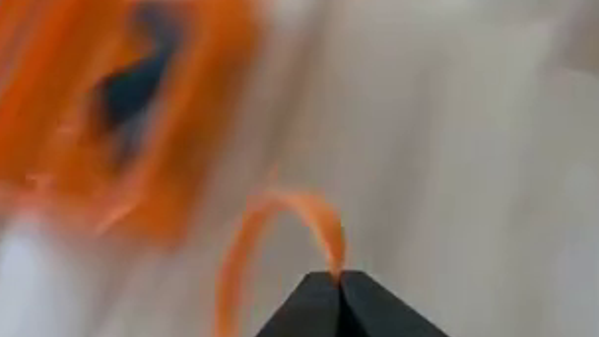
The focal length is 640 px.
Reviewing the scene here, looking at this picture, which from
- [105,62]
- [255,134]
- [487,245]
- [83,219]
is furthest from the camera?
[105,62]

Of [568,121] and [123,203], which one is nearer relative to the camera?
[123,203]

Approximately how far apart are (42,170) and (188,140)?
0.301 feet

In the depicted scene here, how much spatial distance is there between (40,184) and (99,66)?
0.218 ft

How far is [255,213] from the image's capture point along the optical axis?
0.25 meters

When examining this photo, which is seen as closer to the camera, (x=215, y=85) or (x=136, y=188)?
(x=136, y=188)

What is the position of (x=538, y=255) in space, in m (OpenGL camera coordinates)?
(0.080, -0.029, -0.215)

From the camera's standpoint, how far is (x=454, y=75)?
258mm

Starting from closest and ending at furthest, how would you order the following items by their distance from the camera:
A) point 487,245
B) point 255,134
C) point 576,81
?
point 487,245, point 576,81, point 255,134

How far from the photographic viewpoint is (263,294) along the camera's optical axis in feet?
0.77

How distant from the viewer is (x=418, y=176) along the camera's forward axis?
9.50 inches

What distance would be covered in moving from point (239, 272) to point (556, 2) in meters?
0.17

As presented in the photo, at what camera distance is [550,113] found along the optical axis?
23.9 cm

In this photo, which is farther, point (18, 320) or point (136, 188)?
point (18, 320)

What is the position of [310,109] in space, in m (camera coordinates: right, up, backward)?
(0.004, 0.025, -0.270)

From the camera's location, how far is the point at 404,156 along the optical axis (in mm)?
247

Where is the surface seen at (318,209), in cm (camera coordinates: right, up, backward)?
(0.7, -1.6, -24.5)

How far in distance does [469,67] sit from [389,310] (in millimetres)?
188

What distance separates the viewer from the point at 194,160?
0.820ft

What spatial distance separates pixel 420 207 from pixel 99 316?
13.2 centimetres

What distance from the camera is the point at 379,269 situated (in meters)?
0.23

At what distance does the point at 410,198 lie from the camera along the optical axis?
0.24 metres
